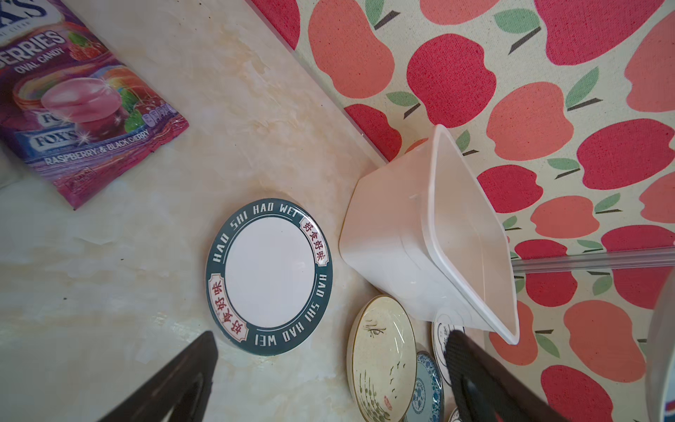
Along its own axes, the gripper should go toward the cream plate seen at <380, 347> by 3.3 inches right and 11.9 inches down.
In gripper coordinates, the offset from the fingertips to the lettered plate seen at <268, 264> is 3.3 inches left, 4.5 inches down and 7.2 inches forward.
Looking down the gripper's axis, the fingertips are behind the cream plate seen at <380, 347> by 7.9 inches.
